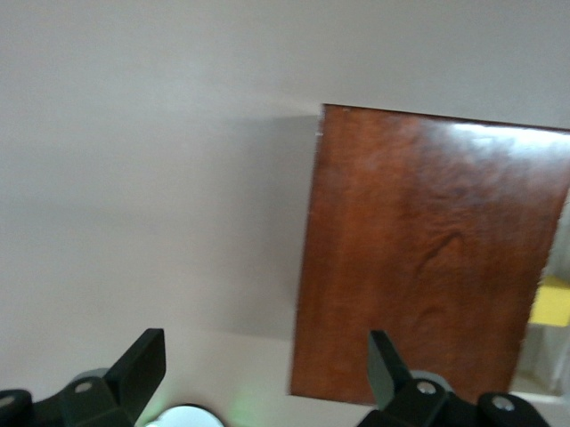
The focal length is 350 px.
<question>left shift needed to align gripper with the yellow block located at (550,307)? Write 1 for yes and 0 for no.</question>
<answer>0</answer>
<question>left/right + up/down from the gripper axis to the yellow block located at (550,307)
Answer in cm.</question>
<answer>32.9 centimeters right, 6.9 centimeters down</answer>
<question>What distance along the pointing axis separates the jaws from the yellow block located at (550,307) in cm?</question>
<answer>24.6 centimeters</answer>
